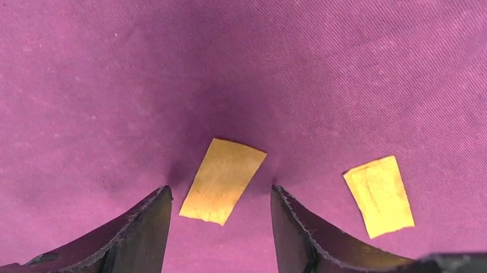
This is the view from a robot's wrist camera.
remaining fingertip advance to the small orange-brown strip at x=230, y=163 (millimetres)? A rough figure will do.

7

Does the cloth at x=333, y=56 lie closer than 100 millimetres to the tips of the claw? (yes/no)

Yes

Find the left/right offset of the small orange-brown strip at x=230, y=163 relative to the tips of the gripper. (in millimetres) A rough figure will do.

right by 5

